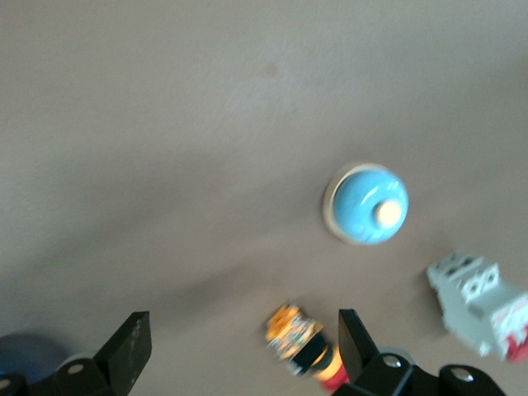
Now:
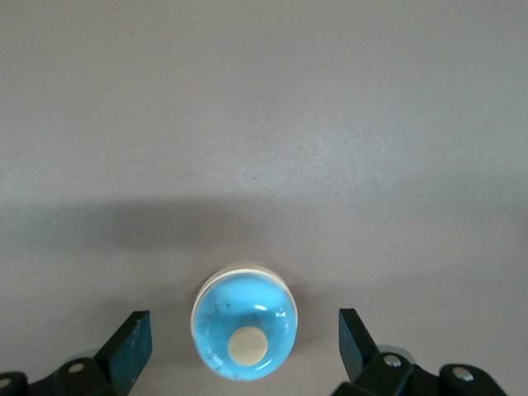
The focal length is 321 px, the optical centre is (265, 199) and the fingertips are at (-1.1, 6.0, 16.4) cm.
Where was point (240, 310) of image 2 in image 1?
[374, 194]
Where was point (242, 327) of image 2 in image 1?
[380, 203]
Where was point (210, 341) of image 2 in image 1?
[361, 220]
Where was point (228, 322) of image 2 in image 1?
[369, 205]
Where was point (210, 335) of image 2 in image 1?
[360, 217]
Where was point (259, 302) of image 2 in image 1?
[383, 186]
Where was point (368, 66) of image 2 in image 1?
out of view
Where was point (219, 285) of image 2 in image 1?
[345, 185]
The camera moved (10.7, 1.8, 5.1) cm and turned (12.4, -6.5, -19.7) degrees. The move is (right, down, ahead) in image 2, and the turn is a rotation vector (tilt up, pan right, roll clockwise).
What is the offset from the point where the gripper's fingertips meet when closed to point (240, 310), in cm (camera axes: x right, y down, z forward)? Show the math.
Same point in image 1: (374, 194)
Lens distortion: small
Corrected for the turn = (374, 194) rotated by (-12.4, 6.5, 19.7) degrees = (403, 312)
Shift in x = 403 − 240 = 163 px
Pixels from centre = 403 − 265 = 138 px
Depth = (focal length × move right − pixels from centre × move ahead) / shift = (321 × 10.7 − 138 × 5.1) / 163 = (3434.7 − 703.8) / 163 = 2730.9 / 163 = 16.8 cm
Right of the camera = (x − centre x) × depth / focal length = (240 − 265) × 16.8 / 321 = -1.3 cm
Down from the camera = (y − centre y) × depth / focal length = (310 − 199) × 16.8 / 321 = 5.8 cm
From the fingertips = (right, down, depth) − fingertips = (-1.3, 5.8, 16.8) − (-1.1, 6.0, 16.4) = (-0.2, -0.2, 0.4) cm
Between the fingers? yes
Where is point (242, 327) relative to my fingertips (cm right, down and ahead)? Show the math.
Same point in image 1: (380, 203)
Lens distortion: small
Corrected for the turn = (380, 203) rotated by (-12.4, 6.5, 19.7) degrees = (407, 324)
Shift in x = 407 − 242 = 165 px
Pixels from centre = 407 − 265 = 142 px
Depth = (focal length × move right − pixels from centre × move ahead) / shift = (321 × 10.7 − 142 × 5.1) / 165 = (3434.7 − 724.2) / 165 = 2710.5 / 165 = 16.4 cm
Right of the camera = (x − centre x) × depth / focal length = (242 − 265) × 16.4 / 321 = -1.2 cm
Down from the camera = (y − centre y) × depth / focal length = (327 − 199) × 16.4 / 321 = 6.5 cm
From the fingertips = (right, down, depth) − fingertips = (-1.2, 6.5, 16.4) − (-1.1, 6.0, 16.4) = (-0.1, 0.5, 0.0) cm
Between the fingers? yes
